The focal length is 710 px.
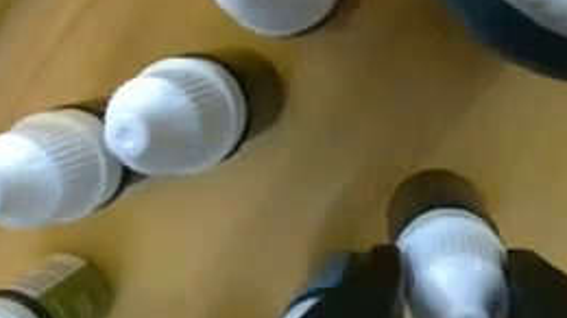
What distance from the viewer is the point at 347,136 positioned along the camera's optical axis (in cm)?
13.8

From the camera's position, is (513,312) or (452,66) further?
(452,66)

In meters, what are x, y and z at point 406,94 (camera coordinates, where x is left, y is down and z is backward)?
(-0.024, -0.012, -0.134)

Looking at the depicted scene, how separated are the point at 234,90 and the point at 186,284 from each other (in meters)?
0.056

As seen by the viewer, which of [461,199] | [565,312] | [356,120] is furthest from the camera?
[356,120]

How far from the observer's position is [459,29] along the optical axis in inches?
5.08

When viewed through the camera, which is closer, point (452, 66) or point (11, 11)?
point (452, 66)

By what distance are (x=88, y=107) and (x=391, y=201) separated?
0.191 feet

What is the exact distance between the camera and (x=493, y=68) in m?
0.129

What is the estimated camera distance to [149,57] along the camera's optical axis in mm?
145

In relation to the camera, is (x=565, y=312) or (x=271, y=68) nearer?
(x=565, y=312)

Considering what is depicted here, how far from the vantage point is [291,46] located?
138mm

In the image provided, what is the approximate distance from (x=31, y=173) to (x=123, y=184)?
0.020 meters

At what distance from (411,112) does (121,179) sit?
0.054 m

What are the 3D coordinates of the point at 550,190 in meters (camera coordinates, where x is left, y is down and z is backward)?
(-0.051, 0.006, -0.130)

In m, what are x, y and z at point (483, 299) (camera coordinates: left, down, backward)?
(-0.026, 0.019, -0.091)

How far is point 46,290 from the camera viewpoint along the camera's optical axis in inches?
5.57

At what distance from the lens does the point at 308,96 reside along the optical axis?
0.455 feet

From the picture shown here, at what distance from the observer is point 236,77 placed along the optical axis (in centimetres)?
11.8

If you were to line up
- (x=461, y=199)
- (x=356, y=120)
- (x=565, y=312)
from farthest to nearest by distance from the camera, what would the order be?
1. (x=356, y=120)
2. (x=461, y=199)
3. (x=565, y=312)

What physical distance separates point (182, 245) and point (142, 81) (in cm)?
5.8

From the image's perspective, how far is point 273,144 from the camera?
0.467ft
